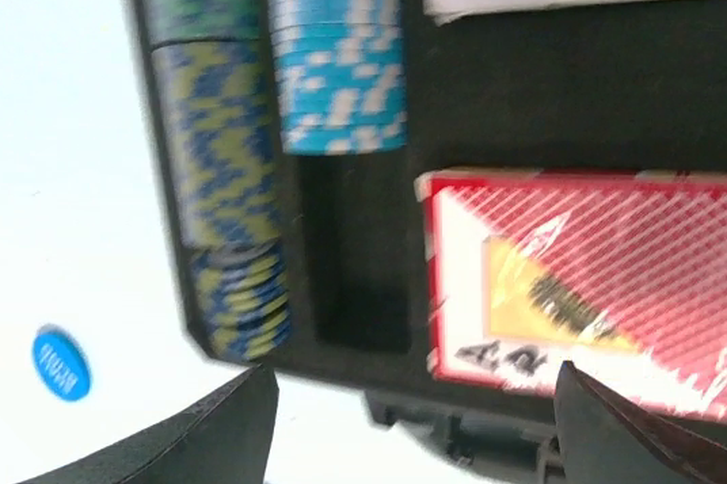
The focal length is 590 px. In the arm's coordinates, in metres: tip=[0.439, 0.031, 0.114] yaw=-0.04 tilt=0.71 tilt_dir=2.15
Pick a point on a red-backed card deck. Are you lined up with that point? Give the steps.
Red-backed card deck: pixel (596, 269)
Spot straight below the gripper: (470, 330)
Gap right in the image: about 0.036 m
Gap up in the image: about 0.023 m
Image right, in the arm's axes = (cos(yaw), sin(yaw)) = (cos(-0.04), sin(-0.04)) = (0.999, -0.040)
Image up, in the arm's axes = (-sin(yaw), cos(yaw)) = (0.040, 0.999)
Move = gap right * image right + gap up * image up = 0.036 * (0.999, -0.040) + 0.023 * (0.040, 0.999) = (0.037, 0.022) m
Goal = tip + move = (0.439, 0.031) + (0.037, 0.022) = (0.476, 0.053) m
Distance to move = sqrt(0.037^2 + 0.022^2) = 0.043 m
Lined up (within 0.02 m)? 0.043 >= 0.02, so no
